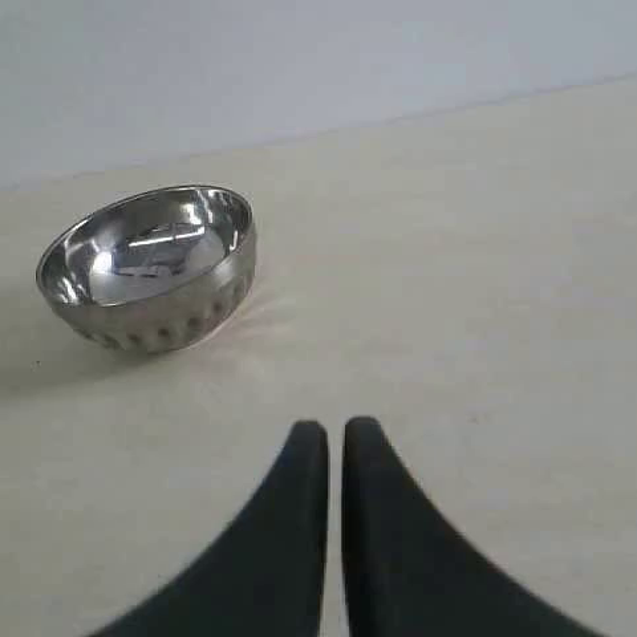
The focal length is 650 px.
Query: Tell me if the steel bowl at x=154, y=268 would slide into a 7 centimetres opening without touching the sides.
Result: no
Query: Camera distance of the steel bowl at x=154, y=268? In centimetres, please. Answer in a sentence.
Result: The distance between the lens and the steel bowl at x=154, y=268 is 46.3 centimetres.
